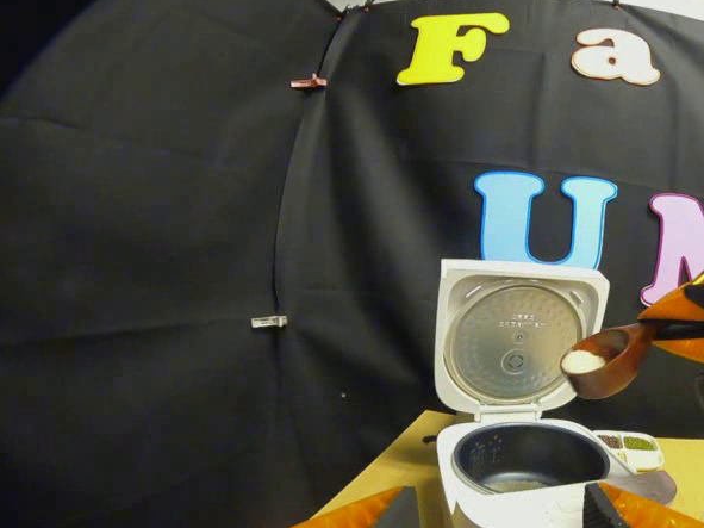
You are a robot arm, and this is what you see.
Need depth of the spot at [679, 403] from the camera. Measure in cm. Return JSON.
Answer:
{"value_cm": 57.3}
Between the spot at [279, 416] and the spot at [537, 124], which is further from where the shot was taken? Return JSON.
Answer:
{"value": "spot at [279, 416]"}
In this picture, how far from the camera is the spot at [234, 372]? Measure in cm. Return JSON.
Answer:
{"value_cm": 88.0}
Say the depth of the spot at [223, 228]. Measure in cm. Return JSON.
Answer:
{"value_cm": 87.9}
Where along the depth axis is the spot at [455, 229], counting from the camera? Measure in cm. Return JSON.
Answer:
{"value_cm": 88.6}
Let me know the depth of the spot at [646, 248]. Measure in cm. Return JSON.
Answer:
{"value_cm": 66.9}
What is the true 3D distance from the spot at [679, 403] to the spot at [279, 416]? Measure in cm. Return JSON.
Answer:
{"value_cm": 104.4}
